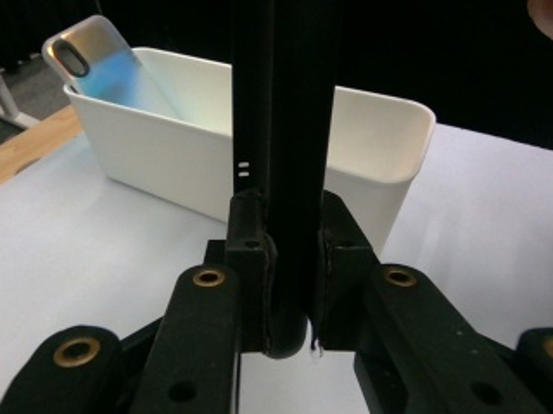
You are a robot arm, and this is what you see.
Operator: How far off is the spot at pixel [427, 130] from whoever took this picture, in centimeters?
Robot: around 25.6 centimeters
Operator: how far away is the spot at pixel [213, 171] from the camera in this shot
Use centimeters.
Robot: around 27.0 centimeters
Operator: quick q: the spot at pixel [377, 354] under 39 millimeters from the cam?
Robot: no
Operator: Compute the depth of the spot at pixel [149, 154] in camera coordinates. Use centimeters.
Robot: around 29.1 centimeters
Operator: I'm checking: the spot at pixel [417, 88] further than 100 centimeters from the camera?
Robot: no
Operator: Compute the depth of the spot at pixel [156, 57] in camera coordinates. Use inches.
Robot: around 13.5 inches
